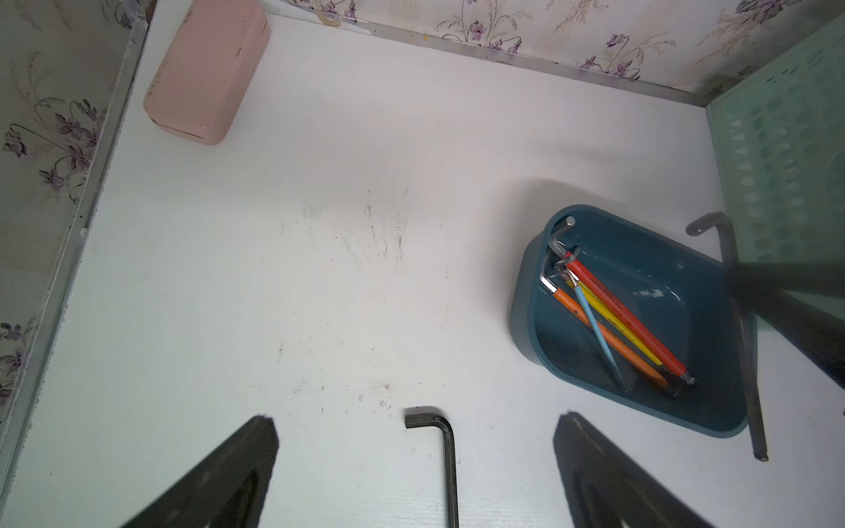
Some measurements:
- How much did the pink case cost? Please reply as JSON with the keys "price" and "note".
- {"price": null, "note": "The photo doesn't show what the case cost."}
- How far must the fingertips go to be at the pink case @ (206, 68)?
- roughly 38.3 cm
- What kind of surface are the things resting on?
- A scuffed white surface
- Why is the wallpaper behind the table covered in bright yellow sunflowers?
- It isn't; the wallpaper has purple flowers on a pale background.
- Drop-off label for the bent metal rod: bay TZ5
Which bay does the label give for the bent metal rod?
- Bay TZ5
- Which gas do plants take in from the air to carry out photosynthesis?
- Carbon dioxide
